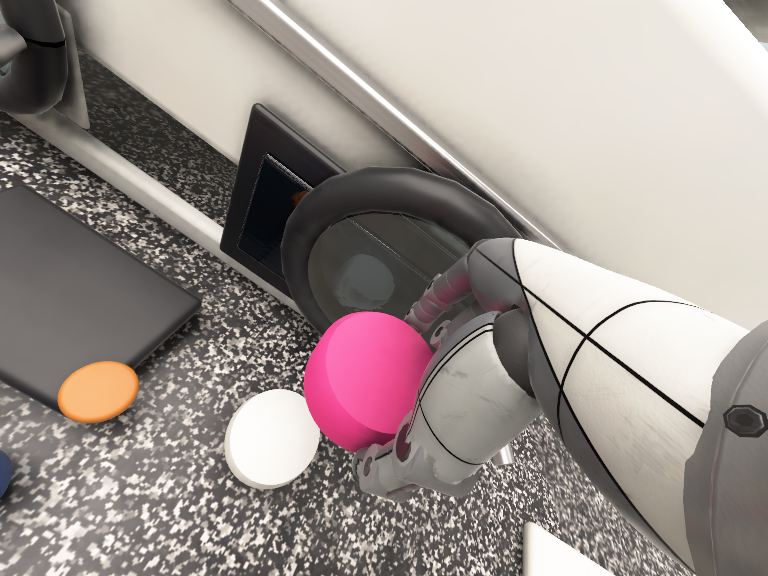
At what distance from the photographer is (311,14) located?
222 millimetres

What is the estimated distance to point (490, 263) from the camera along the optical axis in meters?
0.11

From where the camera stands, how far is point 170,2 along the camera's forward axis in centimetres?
24.8

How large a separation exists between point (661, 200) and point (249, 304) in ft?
1.47

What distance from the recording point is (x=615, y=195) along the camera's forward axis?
0.757 ft

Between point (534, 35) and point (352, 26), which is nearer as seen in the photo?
point (534, 35)

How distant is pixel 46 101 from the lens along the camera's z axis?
312mm

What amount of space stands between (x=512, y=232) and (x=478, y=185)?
46 millimetres

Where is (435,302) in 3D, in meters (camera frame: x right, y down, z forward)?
(0.030, 0.009, 0.182)

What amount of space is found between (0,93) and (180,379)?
0.34 meters

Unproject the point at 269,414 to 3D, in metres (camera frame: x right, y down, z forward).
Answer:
(-0.122, 0.134, 0.330)

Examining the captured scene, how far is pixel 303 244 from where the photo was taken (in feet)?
1.01

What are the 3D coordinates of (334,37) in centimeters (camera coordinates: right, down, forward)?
(-3.6, -18.3, 22.6)

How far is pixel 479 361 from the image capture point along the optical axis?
0.08 m

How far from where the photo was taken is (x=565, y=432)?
61 millimetres

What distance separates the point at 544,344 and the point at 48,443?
16.01 inches

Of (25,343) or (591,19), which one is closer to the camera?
(591,19)

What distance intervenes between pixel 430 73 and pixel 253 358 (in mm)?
362

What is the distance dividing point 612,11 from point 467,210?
13.1cm

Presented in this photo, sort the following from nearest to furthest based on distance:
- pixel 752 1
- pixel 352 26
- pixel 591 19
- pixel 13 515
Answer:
1. pixel 591 19
2. pixel 352 26
3. pixel 13 515
4. pixel 752 1

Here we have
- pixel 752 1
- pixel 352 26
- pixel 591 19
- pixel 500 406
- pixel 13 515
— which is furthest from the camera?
pixel 752 1

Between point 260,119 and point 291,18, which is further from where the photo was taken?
point 260,119

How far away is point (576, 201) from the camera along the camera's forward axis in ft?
0.79
